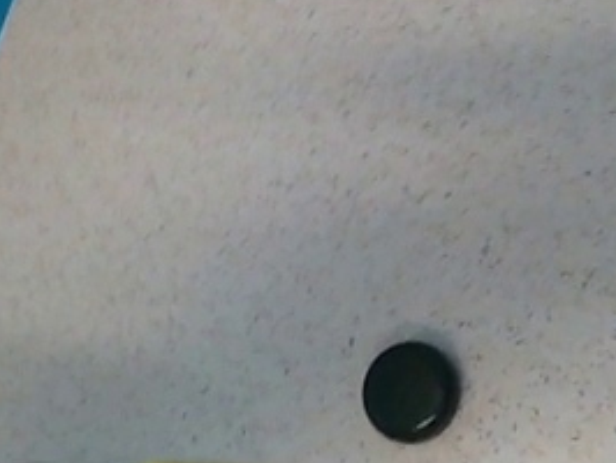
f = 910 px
Operator: Could you work out the distance between the spot at pixel column 533, row 329 and the black round case located at column 413, row 392? Reply in plain English.
Robot: ~6 cm
Operator: What is the true 3D distance from the spot at pixel column 413, row 195 to the spot at pixel column 184, row 21? Reply in plain English.
Robot: Approximately 24 cm.
Operator: Camera-wise, the spot at pixel column 184, row 21 or the spot at pixel column 413, row 195, which is closer? Reply in plain English.
Robot: It's the spot at pixel column 413, row 195.
Operator: Depth of the black round case located at column 413, row 392 from the viewer? Reply in plain English.
Robot: I'd estimate 43 cm.
Operator: Measure the straight-line distance from the spot at pixel column 445, row 232 to the spot at pixel column 510, row 362. Reply in plain English.
Robot: Approximately 8 cm.
Operator: Less than 34 cm from the camera: is that where the spot at pixel column 533, row 329 is? True or false?
Robot: false
